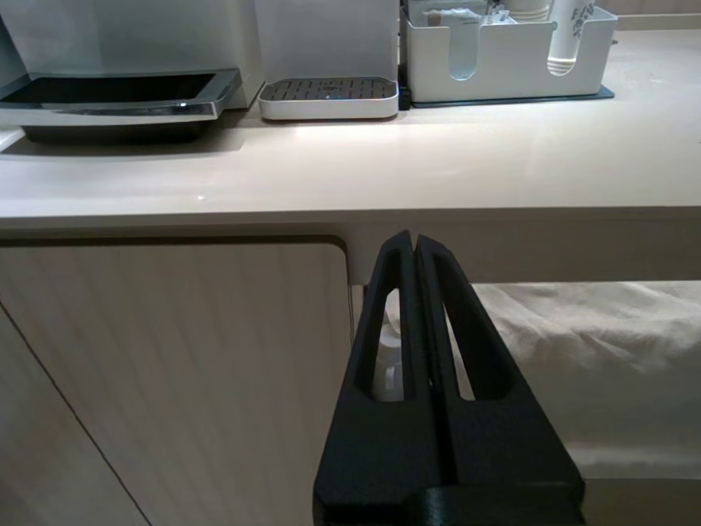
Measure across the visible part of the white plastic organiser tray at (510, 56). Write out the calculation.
Real size: about 9.6 cm
Opposite edges: (509, 24), (512, 98)
Apparent size = sqrt((512 - 509)^2 + (98 - 24)^2) = 74 px
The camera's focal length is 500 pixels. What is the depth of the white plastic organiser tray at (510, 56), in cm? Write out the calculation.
Depth = focal length * real size / apparent size = 500 * 9.6 / 74 = 64.9 cm
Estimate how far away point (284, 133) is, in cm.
64.4
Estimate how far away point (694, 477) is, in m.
0.809
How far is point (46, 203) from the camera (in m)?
0.523
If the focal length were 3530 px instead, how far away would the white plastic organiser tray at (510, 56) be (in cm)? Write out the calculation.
Depth = focal length * real size / apparent size = 3530 * 9.6 / 74 = 457.9 cm
